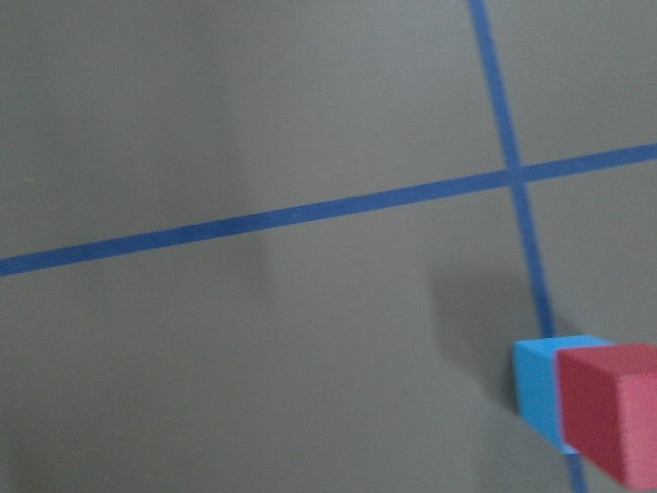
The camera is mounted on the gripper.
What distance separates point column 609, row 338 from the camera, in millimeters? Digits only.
309
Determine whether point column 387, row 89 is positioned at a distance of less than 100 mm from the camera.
no
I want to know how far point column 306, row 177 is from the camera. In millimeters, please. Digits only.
300
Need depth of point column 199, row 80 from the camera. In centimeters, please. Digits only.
29.0
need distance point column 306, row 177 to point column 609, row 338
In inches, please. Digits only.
8.7
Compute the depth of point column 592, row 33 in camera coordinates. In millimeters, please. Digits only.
300
